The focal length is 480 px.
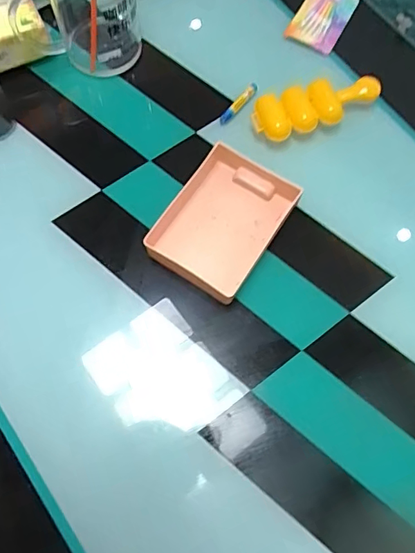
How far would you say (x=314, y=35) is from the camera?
2.148 feet

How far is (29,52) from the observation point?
60.6 centimetres

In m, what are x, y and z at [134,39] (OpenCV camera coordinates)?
(-0.095, -0.309, 0.618)

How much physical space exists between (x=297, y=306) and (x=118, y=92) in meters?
0.387

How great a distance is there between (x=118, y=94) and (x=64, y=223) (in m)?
0.218

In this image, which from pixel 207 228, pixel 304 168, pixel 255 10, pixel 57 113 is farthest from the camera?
pixel 255 10

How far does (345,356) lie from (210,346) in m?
0.150

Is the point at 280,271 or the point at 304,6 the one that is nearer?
the point at 280,271

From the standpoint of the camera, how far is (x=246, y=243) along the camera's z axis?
1.836 feet

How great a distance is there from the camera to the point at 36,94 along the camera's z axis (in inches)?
26.59

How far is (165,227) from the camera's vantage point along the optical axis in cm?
53.1

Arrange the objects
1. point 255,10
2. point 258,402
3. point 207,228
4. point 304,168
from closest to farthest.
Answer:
point 258,402 → point 207,228 → point 304,168 → point 255,10

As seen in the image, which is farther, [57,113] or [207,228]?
[57,113]

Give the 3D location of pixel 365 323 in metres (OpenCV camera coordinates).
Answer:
(0.179, 0.053, 0.540)

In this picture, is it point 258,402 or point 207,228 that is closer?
point 258,402

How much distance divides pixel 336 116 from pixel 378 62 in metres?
0.417

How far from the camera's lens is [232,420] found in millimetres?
499

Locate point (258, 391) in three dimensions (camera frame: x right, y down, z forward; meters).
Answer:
(0.054, 0.121, 0.503)

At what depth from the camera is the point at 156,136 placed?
29.28 inches

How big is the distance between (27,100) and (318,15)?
42.9cm

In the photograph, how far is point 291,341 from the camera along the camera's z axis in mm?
519

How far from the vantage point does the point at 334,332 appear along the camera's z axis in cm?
52.7

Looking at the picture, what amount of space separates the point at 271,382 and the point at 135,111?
437 millimetres
